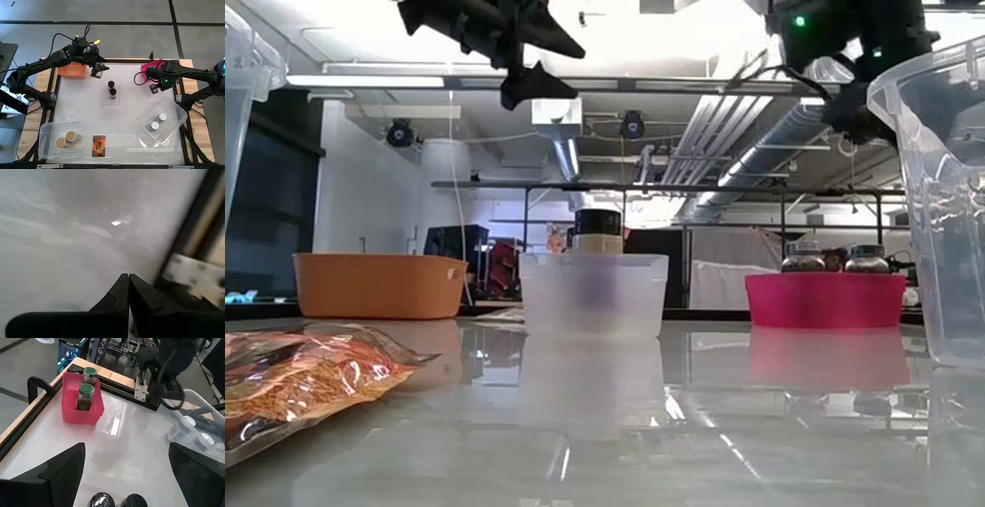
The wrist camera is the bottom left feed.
> How far are the gripper fingertips from the pink bin at [82, 412], in mm? A rough figure will do. Tell me briefly.
Approximately 359 mm.
